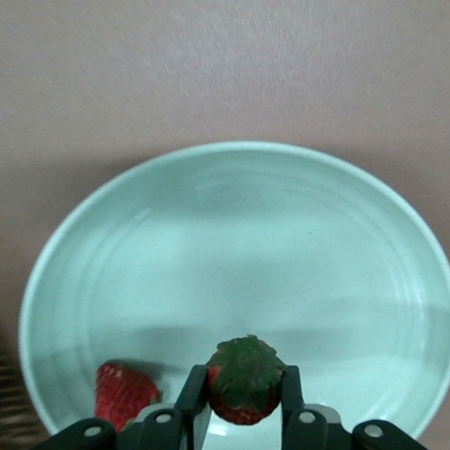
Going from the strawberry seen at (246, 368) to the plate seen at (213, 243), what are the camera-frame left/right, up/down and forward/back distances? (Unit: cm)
Left by 1.8 cm / up by 4.6 cm / forward by 3.7 cm.

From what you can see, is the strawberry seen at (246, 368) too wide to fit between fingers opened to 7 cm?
No.

